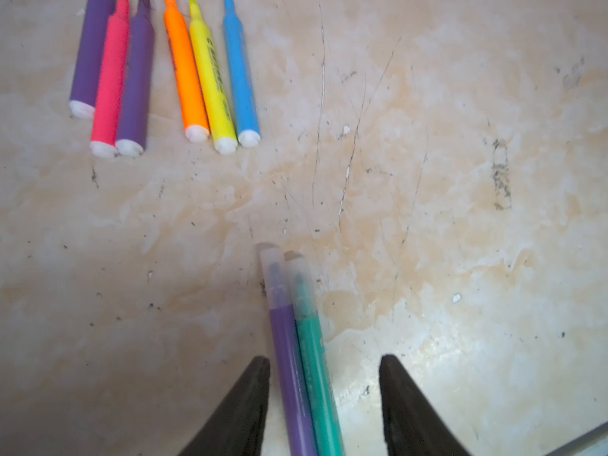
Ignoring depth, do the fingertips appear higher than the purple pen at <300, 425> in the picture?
Yep
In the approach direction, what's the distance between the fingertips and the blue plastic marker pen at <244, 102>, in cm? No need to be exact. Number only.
14
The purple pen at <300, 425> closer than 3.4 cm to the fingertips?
Nope
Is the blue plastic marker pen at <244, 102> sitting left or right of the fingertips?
left
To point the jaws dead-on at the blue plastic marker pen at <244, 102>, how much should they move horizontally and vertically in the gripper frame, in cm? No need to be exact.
left 6; up 8
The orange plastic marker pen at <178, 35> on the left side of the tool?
Yep
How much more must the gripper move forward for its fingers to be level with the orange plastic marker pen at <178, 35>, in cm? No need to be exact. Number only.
16
